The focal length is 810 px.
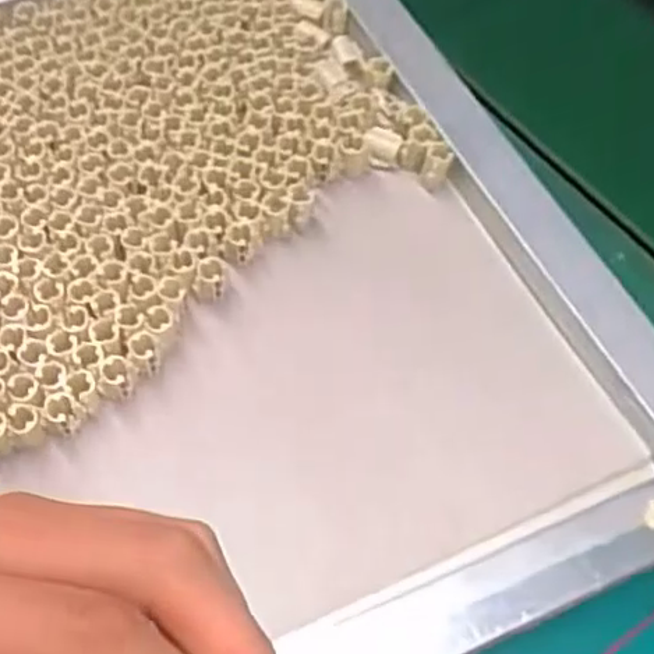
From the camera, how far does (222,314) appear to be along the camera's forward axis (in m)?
0.41

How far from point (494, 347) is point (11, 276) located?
0.24 meters

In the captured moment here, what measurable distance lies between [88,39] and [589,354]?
12.94 inches

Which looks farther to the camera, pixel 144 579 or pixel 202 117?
pixel 202 117

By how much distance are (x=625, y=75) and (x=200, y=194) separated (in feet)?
1.01

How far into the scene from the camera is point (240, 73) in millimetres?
468

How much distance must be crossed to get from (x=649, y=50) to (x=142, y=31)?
1.041 ft

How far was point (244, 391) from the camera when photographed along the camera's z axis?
15.95 inches

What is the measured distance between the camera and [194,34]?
484 millimetres

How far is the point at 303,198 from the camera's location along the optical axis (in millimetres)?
423

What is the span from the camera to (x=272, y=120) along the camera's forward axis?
449 millimetres

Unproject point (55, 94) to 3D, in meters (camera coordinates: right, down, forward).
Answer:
(-0.152, -0.129, 0.452)

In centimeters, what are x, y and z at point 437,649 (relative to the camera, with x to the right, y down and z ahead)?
(4.3, 12.6, 31.4)

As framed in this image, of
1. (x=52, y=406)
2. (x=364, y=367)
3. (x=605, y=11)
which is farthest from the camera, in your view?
(x=605, y=11)

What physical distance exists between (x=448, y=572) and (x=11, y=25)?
400 millimetres

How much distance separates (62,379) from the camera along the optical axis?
0.36 m

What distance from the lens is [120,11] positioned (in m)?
0.49

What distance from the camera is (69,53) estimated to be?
470mm

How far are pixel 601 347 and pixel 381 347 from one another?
10.5 cm

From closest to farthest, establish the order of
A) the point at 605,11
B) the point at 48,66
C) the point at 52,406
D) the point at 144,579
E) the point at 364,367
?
the point at 144,579
the point at 52,406
the point at 364,367
the point at 48,66
the point at 605,11

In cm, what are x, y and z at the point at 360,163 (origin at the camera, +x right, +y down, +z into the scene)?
(1.7, -8.7, 45.2)

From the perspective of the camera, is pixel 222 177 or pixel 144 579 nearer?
pixel 144 579
